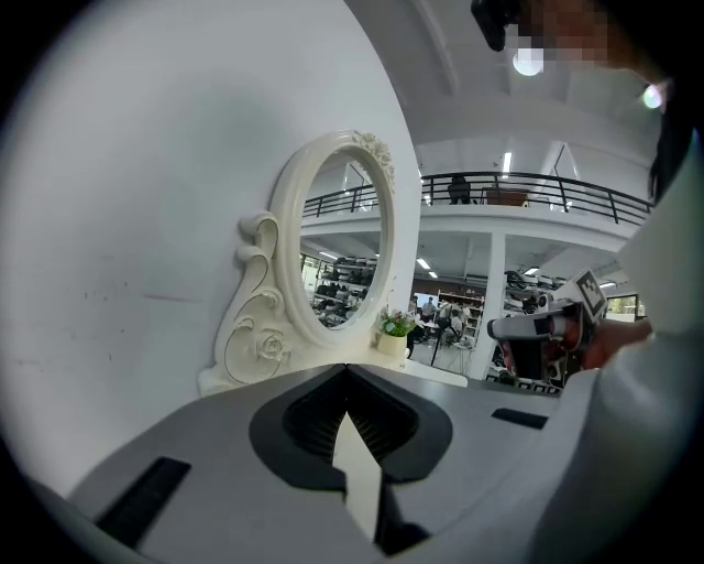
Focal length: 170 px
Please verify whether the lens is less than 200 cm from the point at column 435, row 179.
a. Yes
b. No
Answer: b.
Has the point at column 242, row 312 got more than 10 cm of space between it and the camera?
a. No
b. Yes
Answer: b.
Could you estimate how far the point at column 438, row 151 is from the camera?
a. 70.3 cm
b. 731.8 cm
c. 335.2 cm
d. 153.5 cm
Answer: c.
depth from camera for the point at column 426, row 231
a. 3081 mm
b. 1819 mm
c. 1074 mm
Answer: a.
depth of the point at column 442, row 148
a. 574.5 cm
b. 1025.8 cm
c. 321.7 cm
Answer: c.
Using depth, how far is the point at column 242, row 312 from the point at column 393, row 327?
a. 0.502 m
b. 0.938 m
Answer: a.
